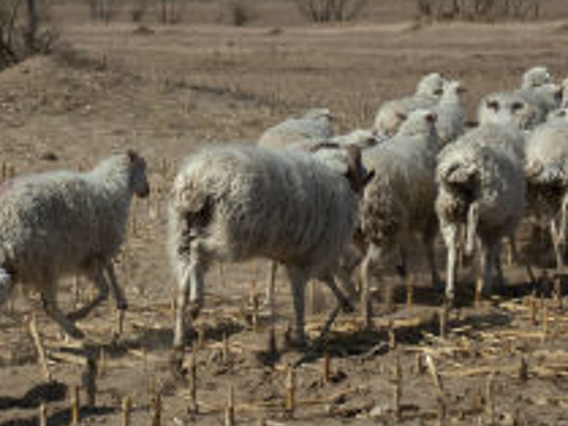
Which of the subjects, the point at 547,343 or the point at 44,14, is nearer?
the point at 547,343

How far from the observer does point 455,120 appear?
13345 mm

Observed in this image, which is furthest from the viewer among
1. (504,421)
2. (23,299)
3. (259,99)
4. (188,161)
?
(259,99)

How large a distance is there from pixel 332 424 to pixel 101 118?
12.4 meters

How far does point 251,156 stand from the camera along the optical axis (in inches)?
319

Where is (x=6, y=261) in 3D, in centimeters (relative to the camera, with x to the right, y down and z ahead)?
(-182, 32, 799)

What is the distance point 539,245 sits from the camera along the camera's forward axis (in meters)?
11.8

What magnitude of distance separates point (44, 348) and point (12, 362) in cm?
24

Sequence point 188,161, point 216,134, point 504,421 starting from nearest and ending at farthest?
point 504,421, point 188,161, point 216,134

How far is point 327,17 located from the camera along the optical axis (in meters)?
54.7

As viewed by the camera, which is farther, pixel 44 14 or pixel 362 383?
pixel 44 14

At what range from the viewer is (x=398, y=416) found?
6794 mm

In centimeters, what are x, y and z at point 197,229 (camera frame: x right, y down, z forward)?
(-58, 11, 811)

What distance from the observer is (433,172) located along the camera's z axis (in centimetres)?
1035

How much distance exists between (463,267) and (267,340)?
2.58 metres

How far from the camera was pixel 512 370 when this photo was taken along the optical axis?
24.9 ft

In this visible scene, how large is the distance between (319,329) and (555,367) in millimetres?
1976

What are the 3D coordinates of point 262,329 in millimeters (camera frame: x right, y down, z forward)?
(-161, 862, 9033)

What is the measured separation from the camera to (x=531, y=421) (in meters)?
6.73

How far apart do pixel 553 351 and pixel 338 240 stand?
165 centimetres

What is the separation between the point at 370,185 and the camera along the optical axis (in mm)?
9612

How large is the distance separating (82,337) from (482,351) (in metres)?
2.75
